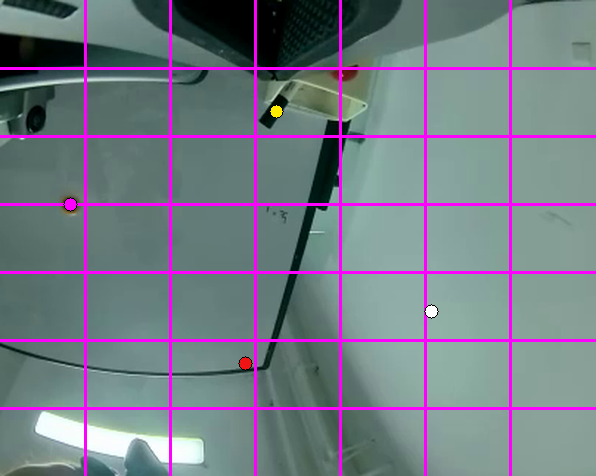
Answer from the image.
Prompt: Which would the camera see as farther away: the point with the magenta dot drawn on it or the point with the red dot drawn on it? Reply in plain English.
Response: The point with the red dot drawn on it sits farther back.

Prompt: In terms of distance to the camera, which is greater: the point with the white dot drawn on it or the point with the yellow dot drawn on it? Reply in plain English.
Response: The point with the white dot drawn on it, I'd say.

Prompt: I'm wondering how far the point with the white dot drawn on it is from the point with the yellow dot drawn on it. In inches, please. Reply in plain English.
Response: Looks like 60 inches.

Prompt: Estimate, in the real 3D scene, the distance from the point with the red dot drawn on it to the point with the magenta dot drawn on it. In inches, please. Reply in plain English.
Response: I get 25 inches.

